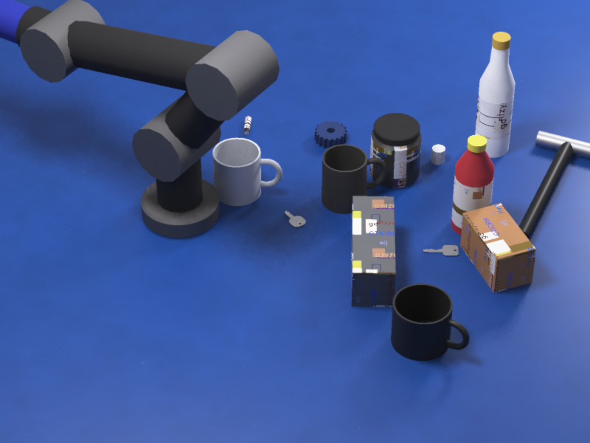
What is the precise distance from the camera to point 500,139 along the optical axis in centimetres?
299.6

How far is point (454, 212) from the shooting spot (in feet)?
9.34

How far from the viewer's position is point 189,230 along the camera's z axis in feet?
9.33

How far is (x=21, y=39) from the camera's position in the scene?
9.271 feet

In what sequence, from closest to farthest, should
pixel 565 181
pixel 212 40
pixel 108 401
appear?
pixel 108 401 → pixel 565 181 → pixel 212 40

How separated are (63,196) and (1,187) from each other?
0.11m

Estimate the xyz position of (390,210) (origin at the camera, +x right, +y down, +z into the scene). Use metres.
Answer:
(0.153, -0.017, 2.796)

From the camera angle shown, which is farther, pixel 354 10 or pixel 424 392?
pixel 354 10

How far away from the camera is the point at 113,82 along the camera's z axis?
10.466ft

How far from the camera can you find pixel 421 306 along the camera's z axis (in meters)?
2.68

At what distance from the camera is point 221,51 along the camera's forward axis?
260.4cm

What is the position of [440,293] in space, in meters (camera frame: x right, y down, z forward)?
(0.222, 0.109, 2.650)

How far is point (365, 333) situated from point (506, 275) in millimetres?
247

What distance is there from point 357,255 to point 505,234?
0.24 meters

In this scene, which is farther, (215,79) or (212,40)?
(212,40)

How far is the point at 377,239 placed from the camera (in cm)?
274.1

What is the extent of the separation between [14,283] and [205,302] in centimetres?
30.8
